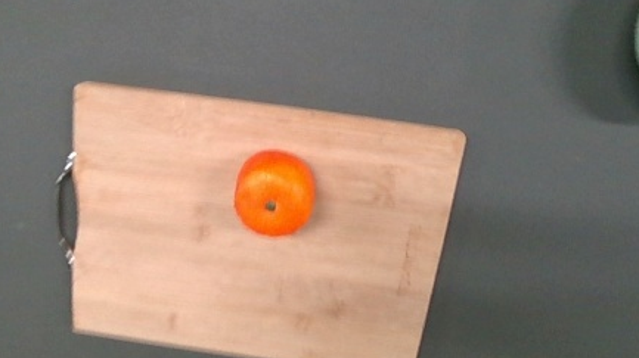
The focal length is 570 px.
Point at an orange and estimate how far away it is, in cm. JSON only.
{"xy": [276, 180], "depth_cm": 44.0}
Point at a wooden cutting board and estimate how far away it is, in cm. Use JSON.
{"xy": [168, 271], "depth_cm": 53.0}
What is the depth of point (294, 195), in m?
0.44
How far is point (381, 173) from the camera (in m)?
0.49
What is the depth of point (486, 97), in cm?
47.4
